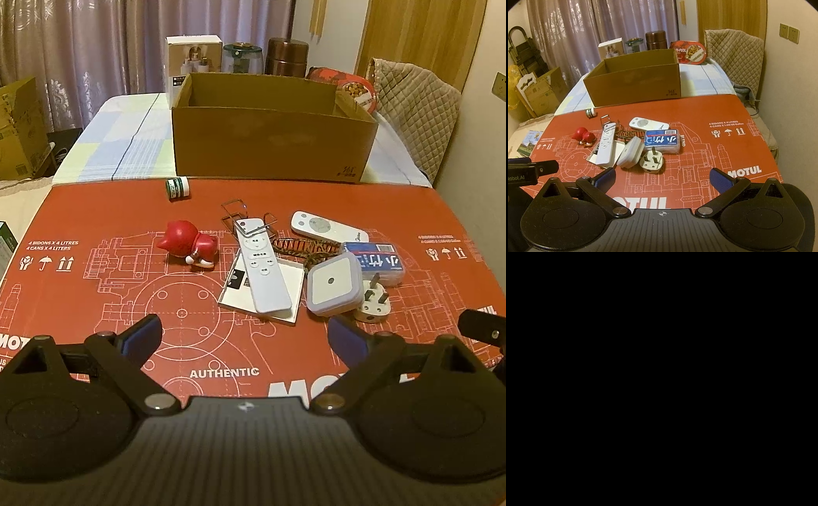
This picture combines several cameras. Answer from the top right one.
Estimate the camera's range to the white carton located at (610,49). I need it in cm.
62.5 cm.
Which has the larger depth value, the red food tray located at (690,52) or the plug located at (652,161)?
The red food tray.
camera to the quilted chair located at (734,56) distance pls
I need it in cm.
70.8 cm.
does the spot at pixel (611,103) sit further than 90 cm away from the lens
No.
